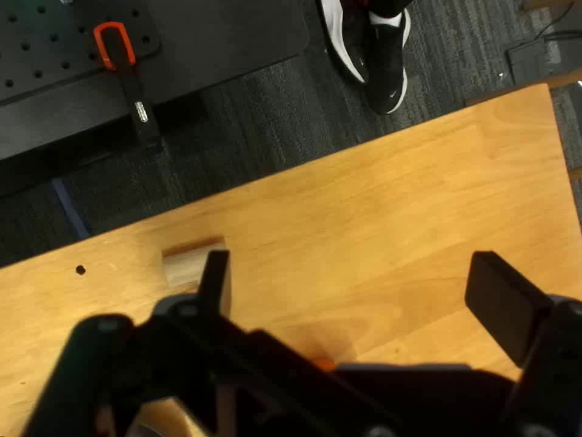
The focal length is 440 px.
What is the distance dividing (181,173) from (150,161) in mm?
93

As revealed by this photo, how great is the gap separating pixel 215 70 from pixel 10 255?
0.984m

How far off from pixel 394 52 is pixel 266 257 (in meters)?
1.067

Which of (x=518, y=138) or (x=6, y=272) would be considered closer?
(x=6, y=272)

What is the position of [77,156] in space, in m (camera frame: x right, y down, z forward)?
(-0.562, -0.164, 1.146)

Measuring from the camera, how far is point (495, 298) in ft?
0.479

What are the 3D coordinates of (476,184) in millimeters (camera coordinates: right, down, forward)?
(218, -40, 534)

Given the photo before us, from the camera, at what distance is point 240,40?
466 millimetres

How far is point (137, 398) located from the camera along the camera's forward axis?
111mm

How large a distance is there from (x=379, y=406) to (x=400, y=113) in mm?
1489

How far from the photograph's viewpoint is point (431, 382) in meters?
0.094

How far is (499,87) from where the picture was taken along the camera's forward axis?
157.2 cm

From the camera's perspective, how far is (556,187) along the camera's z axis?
1.858 ft

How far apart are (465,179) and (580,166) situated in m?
1.313

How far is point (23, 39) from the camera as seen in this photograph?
399 mm

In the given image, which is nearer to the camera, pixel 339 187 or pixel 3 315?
pixel 3 315

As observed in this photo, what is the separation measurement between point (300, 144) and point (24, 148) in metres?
1.006

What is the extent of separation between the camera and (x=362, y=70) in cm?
139.6

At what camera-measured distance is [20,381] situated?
0.405 m

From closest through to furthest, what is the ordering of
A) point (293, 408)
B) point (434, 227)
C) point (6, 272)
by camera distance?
point (293, 408) < point (6, 272) < point (434, 227)

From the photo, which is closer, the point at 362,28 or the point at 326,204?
the point at 326,204

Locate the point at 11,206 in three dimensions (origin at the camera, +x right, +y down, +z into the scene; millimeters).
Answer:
(-734, -31, 1137)

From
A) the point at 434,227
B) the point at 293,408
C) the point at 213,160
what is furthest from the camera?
the point at 213,160
